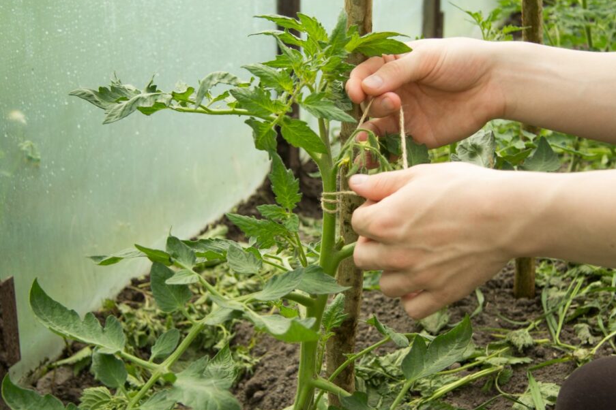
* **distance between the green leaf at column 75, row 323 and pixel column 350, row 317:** 27.5 centimeters
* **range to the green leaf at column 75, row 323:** 80.2 centimeters
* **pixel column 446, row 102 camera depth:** 102.4 centimeters
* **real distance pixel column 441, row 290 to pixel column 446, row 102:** 23.0 centimeters
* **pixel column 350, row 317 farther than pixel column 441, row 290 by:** 15.5 centimeters
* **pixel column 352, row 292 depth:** 99.6 centimeters
